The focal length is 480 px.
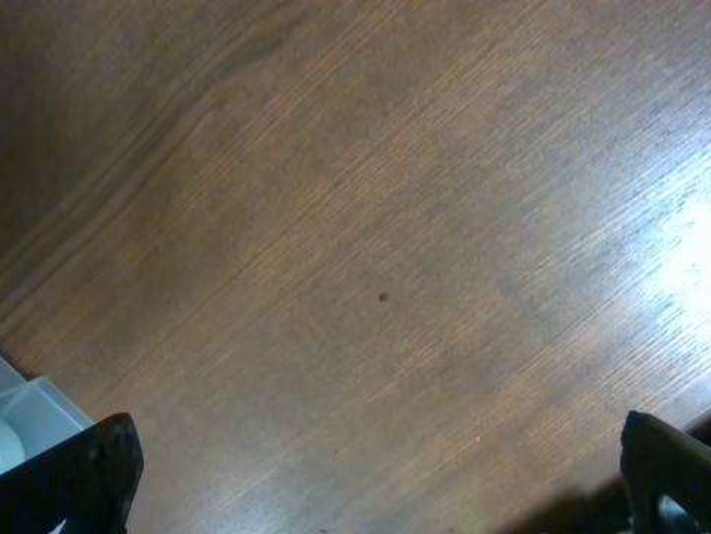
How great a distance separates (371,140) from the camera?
0.257 metres

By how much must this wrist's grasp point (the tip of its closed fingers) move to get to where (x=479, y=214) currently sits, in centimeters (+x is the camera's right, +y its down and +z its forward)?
(6.4, -6.3, 16.3)

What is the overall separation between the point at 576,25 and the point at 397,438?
0.246m

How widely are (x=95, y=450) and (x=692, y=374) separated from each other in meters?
0.297

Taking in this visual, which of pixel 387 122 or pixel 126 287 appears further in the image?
pixel 126 287

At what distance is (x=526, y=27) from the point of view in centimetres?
23.6

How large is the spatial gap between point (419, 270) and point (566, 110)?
113mm

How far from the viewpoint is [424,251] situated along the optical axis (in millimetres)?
266

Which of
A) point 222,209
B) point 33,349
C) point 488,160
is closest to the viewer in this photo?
point 488,160

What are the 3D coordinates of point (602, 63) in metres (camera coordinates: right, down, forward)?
(0.124, -0.102, 0.235)

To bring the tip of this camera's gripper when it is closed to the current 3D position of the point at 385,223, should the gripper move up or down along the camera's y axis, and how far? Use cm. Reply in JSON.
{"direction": "up", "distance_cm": 5.9}

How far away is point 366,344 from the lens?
28.2 centimetres

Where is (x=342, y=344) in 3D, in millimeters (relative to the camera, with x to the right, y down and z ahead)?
(-7, 46, 284)

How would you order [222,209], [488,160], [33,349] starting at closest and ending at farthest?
1. [488,160]
2. [222,209]
3. [33,349]

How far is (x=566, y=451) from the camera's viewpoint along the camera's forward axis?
0.281 m

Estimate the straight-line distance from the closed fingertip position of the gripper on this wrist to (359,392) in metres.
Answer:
0.198

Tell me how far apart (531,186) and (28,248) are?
29.5 centimetres

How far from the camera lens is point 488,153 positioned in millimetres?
251

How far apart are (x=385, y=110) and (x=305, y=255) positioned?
0.091 m

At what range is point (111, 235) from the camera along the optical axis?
28.6 centimetres

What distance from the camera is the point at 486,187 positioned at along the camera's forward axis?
25.5cm

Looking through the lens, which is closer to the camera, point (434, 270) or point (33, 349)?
point (434, 270)

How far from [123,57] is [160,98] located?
2.9 centimetres

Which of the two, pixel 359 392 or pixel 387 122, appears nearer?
pixel 387 122

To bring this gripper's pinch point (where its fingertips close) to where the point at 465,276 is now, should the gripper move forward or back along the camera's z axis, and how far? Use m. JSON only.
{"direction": "forward", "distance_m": 0.171}

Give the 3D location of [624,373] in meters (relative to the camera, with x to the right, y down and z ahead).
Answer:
(0.153, 0.060, 0.267)

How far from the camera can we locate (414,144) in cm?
25.4
